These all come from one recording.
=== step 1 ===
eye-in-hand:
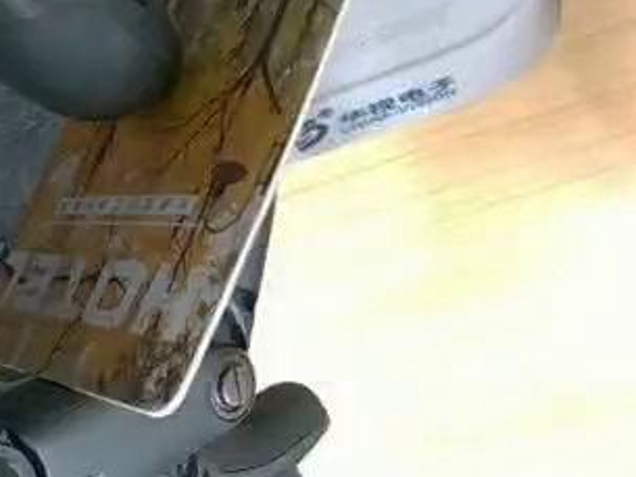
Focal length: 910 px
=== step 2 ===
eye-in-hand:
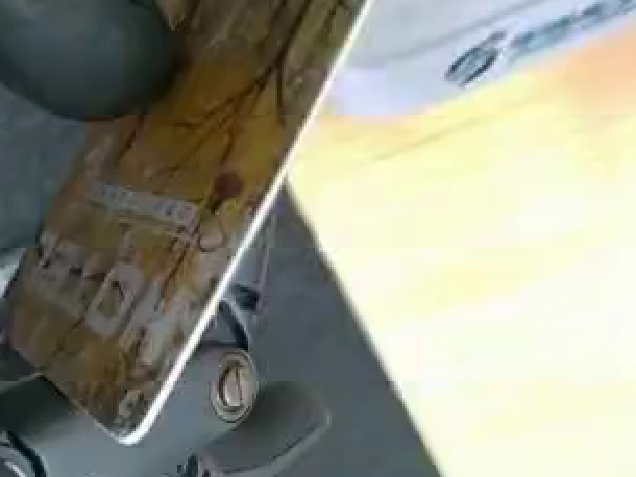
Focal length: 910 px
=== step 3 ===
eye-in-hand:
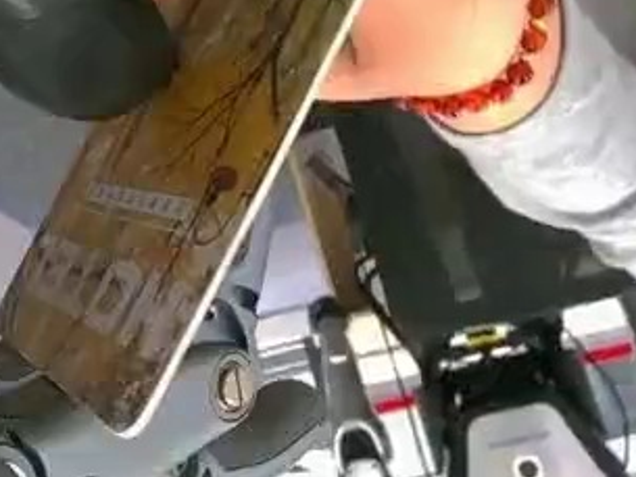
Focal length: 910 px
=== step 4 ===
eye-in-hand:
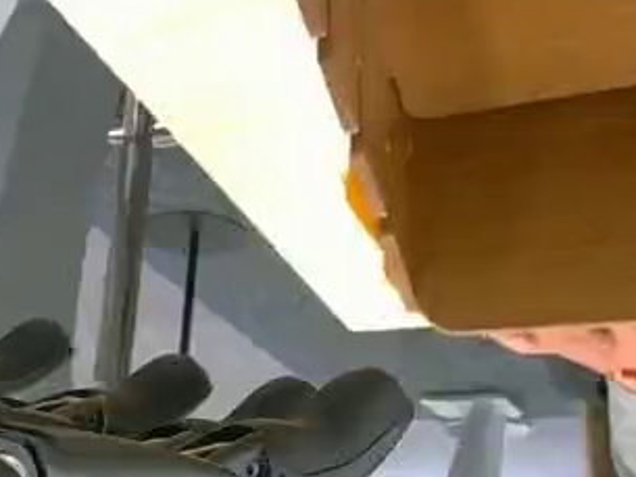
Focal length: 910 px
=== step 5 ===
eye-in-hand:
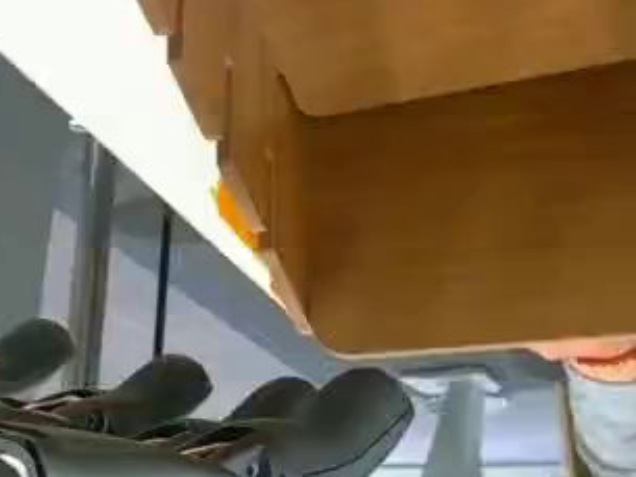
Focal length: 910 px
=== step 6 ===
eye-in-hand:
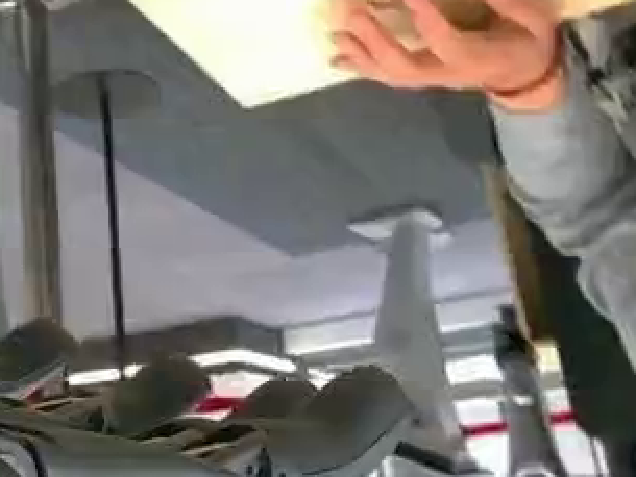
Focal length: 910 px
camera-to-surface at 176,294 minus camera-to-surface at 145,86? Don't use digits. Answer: ninety-three inches
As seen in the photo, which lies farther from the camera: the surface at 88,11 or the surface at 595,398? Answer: the surface at 88,11
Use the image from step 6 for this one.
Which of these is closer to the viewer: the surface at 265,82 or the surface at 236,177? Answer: the surface at 265,82
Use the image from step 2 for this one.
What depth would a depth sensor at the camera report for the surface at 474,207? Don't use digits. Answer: ten inches
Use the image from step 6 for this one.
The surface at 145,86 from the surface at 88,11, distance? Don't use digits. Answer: seventeen inches
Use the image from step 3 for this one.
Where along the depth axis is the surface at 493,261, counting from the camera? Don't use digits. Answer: forty-three inches
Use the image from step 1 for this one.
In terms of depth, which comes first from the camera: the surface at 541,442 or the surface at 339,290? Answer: the surface at 339,290
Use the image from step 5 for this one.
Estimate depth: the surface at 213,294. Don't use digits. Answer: one hundred thirteen inches
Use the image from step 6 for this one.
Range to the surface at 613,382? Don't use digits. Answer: forty-four inches
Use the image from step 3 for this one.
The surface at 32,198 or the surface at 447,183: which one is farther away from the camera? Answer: the surface at 32,198
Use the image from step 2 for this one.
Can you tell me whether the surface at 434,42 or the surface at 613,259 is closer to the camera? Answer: the surface at 434,42
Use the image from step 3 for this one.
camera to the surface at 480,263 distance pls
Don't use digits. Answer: forty-three inches
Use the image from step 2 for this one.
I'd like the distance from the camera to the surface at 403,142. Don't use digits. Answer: nine inches
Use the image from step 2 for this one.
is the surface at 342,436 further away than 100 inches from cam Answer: no
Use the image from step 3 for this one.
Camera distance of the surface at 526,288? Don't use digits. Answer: forty-three inches
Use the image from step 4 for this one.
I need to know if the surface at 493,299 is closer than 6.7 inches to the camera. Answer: no
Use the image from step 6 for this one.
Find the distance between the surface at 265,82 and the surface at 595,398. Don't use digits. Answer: twenty-six inches
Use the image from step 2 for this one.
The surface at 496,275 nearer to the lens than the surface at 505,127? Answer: no
